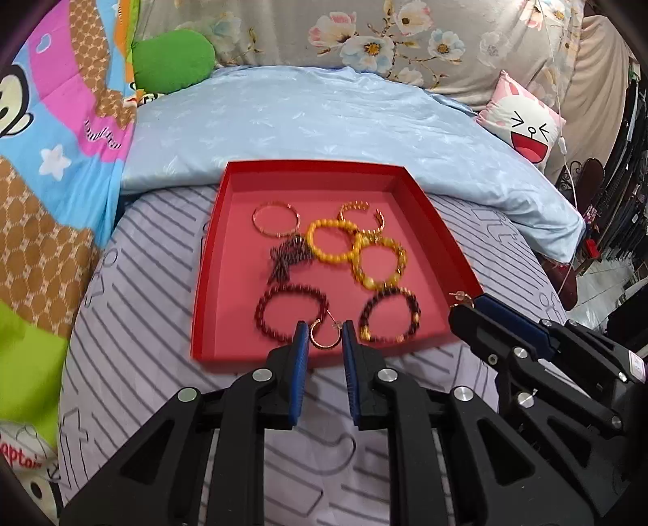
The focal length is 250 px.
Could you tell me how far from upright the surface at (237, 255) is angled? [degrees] 89
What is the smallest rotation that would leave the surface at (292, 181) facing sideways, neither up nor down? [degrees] 5
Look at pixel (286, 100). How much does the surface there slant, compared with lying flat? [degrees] 1
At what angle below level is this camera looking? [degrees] 51
